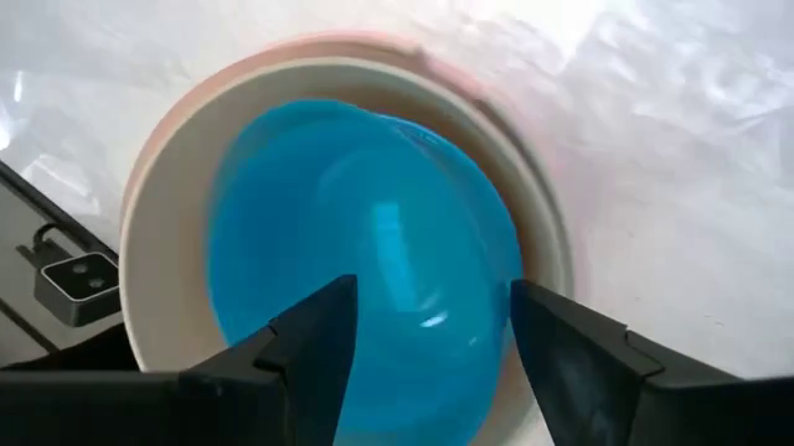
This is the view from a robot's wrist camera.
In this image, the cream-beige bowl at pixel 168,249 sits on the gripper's left.
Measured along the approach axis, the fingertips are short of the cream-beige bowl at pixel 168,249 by 6 centimetres.
